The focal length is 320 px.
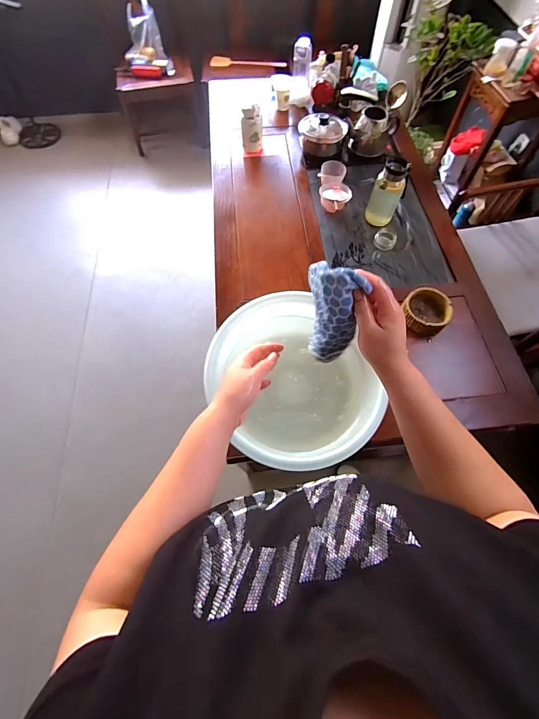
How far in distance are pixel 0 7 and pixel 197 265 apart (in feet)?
5.662

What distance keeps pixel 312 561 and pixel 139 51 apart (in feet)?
8.001

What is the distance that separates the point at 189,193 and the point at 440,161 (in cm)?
148.4

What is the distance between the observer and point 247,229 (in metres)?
0.980

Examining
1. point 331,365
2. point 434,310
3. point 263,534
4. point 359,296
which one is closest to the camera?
point 263,534

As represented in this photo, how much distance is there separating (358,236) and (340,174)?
0.744 feet

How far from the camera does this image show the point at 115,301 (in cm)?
150.3

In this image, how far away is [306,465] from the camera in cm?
62.7

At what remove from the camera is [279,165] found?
1.085 m

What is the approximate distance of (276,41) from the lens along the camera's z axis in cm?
168.8

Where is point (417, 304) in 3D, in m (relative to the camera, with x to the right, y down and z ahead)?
(0.411, -0.159, 0.884)

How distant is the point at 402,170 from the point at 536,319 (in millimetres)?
849

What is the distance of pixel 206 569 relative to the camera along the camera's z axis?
313 mm

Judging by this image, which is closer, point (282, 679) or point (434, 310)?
point (282, 679)

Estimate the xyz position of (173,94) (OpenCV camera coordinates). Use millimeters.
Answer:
(-573, -1586, 1759)

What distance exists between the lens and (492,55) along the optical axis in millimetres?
1083

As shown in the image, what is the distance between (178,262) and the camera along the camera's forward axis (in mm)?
1730

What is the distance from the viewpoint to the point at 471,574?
25.2cm

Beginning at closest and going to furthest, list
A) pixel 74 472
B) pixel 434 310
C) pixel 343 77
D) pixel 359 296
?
pixel 359 296 → pixel 434 310 → pixel 343 77 → pixel 74 472

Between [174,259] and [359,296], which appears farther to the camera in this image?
[174,259]

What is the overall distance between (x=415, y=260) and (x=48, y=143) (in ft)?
8.290

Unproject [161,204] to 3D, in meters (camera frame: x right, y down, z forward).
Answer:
(-0.672, -0.980, 1.930)

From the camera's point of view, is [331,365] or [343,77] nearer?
[331,365]
